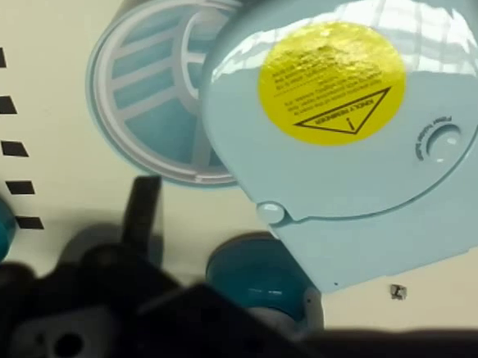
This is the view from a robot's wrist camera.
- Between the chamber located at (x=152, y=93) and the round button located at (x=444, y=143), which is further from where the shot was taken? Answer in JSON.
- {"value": "chamber"}
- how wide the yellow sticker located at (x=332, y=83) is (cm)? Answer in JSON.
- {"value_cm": 6.4}
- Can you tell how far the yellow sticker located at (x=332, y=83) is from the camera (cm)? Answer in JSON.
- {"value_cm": 26.8}
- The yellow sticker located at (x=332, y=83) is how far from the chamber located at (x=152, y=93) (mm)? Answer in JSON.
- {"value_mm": 107}
